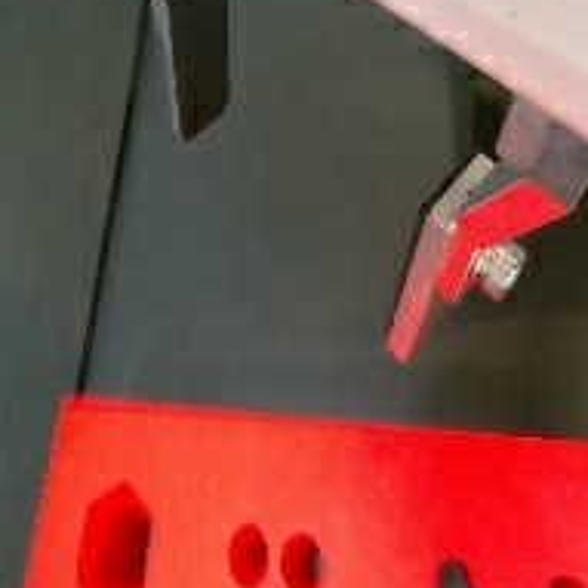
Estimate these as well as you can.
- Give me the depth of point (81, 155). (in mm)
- about 293 mm
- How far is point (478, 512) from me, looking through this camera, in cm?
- about 15.8 cm
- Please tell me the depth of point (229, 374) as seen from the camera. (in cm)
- about 25.0 cm
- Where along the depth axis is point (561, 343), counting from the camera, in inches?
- about 8.4 in
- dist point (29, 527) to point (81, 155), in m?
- about 0.166 m
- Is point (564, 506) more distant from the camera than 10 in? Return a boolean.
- false
